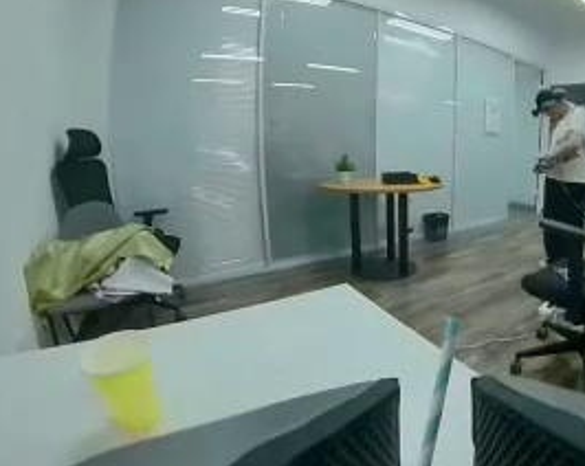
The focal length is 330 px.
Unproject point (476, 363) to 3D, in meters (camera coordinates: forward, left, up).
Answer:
(1.299, -0.789, -0.624)

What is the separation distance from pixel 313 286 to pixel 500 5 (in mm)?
3866

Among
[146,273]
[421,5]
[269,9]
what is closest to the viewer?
[146,273]

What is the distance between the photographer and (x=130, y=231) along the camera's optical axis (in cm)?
163.7

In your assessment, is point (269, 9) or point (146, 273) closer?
point (146, 273)

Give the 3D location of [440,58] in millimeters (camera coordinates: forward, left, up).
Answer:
(2865, -1370, 1801)

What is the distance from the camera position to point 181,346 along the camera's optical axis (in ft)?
1.477

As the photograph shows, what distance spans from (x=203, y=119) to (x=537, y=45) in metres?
4.265

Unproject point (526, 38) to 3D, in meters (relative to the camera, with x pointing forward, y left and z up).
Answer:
(3.154, -2.812, 2.627)

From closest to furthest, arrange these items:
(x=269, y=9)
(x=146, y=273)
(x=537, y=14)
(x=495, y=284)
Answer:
(x=146, y=273)
(x=495, y=284)
(x=269, y=9)
(x=537, y=14)

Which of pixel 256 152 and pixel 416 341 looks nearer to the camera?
pixel 416 341

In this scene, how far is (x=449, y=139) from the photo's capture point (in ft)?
10.147

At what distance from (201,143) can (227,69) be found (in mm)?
563

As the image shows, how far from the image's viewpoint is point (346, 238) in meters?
2.934

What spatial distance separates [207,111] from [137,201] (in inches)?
30.50

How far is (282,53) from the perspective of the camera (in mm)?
2466

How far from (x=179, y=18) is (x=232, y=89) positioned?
622mm

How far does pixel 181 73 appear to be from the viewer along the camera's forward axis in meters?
2.303

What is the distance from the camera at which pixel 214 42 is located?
2320 mm

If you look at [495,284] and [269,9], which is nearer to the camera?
[495,284]

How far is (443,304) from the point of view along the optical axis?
1.876m

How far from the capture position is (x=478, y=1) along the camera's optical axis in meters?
2.836

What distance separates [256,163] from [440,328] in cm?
176.7
